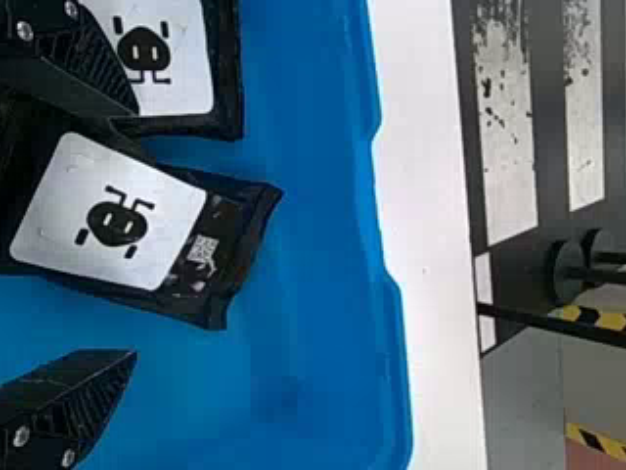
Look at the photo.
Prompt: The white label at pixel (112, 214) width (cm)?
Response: 6.4

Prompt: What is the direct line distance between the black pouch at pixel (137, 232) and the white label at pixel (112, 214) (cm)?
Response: 1.4

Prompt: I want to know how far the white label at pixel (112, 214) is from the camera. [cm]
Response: 17.8

